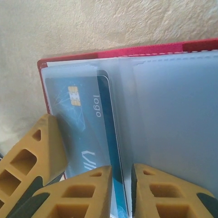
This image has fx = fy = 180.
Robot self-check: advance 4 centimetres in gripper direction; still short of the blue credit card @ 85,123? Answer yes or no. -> no
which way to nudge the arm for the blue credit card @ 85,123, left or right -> left
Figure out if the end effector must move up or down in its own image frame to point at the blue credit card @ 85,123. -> up
